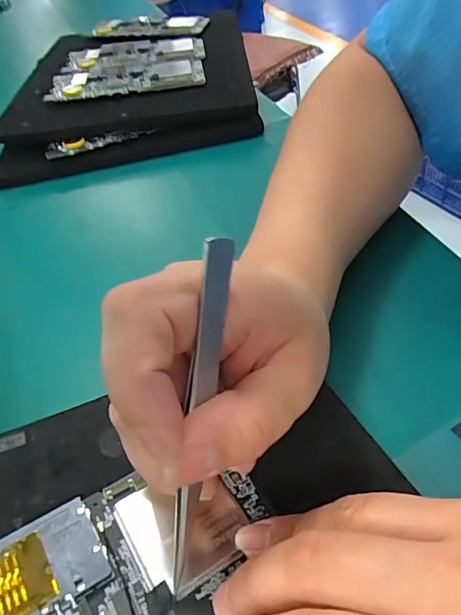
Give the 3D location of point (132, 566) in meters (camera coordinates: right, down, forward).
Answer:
(-0.036, 0.094, 0.168)

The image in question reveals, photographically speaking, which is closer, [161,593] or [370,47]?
[161,593]

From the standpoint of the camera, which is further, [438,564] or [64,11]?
[64,11]

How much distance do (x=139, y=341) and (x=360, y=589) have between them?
0.275 feet

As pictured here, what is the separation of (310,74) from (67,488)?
3.924ft

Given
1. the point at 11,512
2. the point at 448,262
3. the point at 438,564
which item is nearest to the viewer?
the point at 438,564

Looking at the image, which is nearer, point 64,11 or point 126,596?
point 126,596

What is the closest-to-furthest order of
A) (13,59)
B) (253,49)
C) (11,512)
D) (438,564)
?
(438,564), (11,512), (13,59), (253,49)

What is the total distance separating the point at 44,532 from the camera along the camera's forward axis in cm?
17.0

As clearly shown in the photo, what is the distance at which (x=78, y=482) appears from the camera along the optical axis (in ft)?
0.646

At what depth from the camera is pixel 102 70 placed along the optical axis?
46.9 cm

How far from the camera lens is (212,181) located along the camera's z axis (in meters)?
0.421

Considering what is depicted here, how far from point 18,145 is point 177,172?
0.142m

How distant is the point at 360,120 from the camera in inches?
10.76

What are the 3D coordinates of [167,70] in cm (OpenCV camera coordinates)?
(-6.2, -23.5, 45.7)

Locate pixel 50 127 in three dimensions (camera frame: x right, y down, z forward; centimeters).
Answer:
(-15.9, -15.9, 40.9)

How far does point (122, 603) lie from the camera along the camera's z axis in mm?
159

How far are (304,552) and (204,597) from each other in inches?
2.18

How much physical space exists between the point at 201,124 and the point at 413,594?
0.385 meters

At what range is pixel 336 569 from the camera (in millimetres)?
122

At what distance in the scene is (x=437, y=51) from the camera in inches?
10.04

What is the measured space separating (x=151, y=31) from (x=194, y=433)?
0.581 m

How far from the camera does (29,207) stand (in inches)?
15.38
